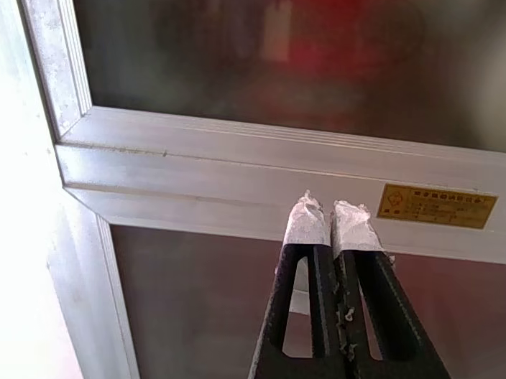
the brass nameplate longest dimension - 90 millimetres
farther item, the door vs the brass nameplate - The brass nameplate
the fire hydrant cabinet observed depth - 450 millimetres
